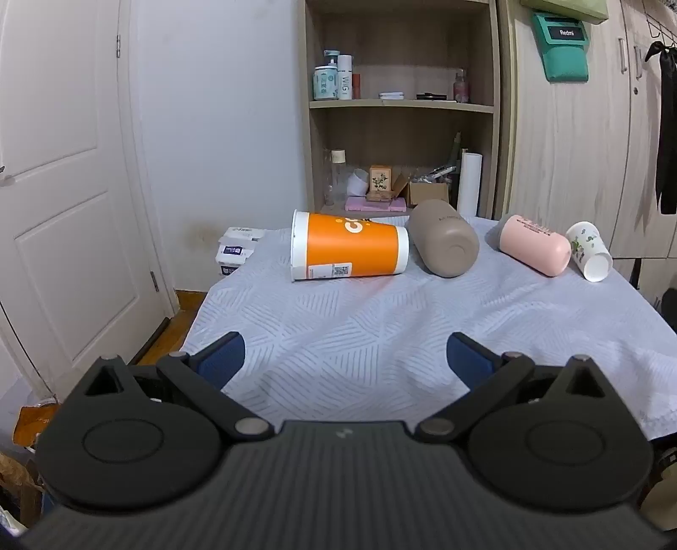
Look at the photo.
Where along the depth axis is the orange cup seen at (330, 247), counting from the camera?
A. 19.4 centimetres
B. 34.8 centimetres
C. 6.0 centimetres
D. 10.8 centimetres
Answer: B
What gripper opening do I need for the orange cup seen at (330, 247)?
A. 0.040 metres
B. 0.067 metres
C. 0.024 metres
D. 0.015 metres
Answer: B
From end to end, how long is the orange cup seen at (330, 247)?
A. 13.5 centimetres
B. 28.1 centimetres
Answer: A
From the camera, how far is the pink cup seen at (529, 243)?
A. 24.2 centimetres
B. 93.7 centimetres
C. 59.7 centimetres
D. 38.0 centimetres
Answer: D
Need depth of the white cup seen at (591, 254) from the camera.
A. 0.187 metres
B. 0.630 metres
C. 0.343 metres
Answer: C
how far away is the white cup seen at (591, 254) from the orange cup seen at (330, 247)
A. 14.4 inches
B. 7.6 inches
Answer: A
